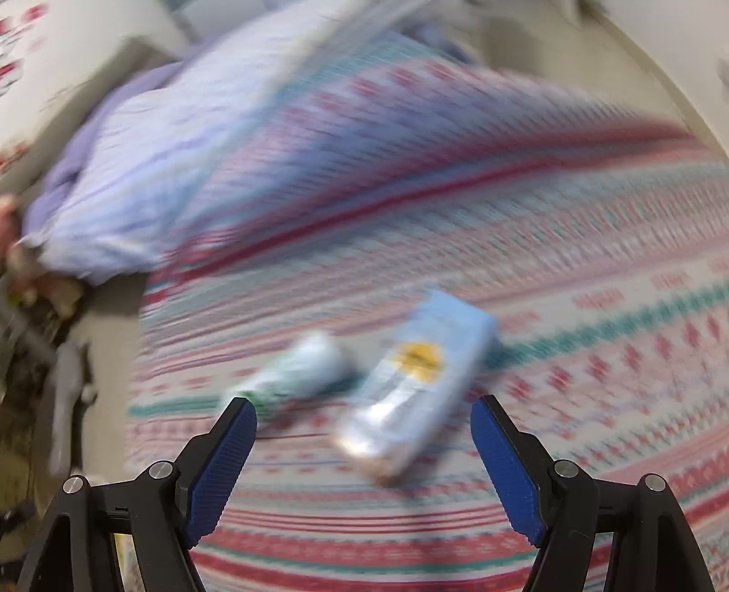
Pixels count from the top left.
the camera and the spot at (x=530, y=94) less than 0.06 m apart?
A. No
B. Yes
A

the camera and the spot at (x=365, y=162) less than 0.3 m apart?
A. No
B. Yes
B

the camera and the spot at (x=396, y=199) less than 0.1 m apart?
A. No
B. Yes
A

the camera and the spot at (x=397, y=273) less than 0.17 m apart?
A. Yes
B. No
B

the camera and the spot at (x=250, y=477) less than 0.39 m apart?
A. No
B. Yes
B

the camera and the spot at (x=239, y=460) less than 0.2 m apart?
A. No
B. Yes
B

